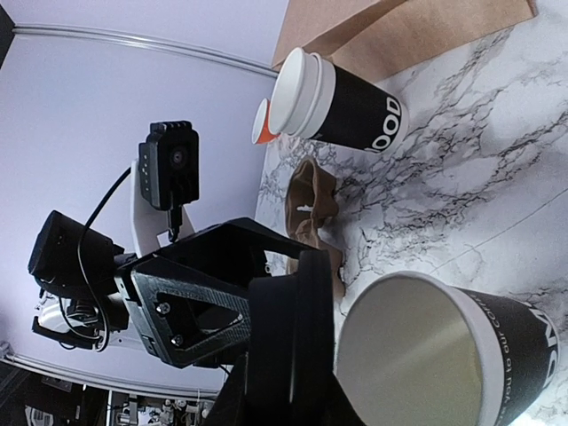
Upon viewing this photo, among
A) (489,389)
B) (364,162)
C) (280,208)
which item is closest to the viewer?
(489,389)

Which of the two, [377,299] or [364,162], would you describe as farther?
[364,162]

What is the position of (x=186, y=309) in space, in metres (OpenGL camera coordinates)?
(-0.050, -0.055, -0.161)

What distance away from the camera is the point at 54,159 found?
2.335 feet

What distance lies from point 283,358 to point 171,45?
0.97 m

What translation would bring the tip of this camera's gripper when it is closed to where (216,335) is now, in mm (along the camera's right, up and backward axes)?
(-32, -13, -55)

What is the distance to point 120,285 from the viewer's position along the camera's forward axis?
16.9cm

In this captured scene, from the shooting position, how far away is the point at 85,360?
71.2 centimetres

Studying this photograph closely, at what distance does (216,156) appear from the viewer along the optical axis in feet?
2.82

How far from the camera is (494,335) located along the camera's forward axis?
0.07m

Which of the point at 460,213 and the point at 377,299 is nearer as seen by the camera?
the point at 377,299

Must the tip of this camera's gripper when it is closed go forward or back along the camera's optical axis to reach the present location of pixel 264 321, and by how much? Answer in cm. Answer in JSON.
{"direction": "back", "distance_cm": 2.0}

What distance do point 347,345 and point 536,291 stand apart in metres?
0.12

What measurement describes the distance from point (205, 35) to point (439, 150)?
0.77 metres

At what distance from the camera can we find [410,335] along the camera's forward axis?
13.9cm

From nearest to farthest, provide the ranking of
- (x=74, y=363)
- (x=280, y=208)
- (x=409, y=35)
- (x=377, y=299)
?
(x=377, y=299) < (x=409, y=35) < (x=280, y=208) < (x=74, y=363)

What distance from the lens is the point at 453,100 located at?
22.5 cm

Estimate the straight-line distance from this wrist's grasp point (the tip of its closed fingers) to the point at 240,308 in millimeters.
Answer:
47

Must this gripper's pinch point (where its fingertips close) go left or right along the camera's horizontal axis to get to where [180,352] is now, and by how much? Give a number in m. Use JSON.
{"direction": "left", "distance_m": 0.055}

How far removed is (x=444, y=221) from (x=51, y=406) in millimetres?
1215

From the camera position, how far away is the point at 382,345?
13.8 centimetres

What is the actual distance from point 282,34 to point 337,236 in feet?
0.93

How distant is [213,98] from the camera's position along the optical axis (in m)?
0.86

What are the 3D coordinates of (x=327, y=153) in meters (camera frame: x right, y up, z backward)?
(0.077, 0.088, -0.462)

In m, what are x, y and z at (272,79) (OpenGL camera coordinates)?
(-0.015, 0.420, -0.923)

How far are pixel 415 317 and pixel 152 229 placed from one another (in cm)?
16.7

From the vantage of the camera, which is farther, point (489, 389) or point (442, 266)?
point (442, 266)
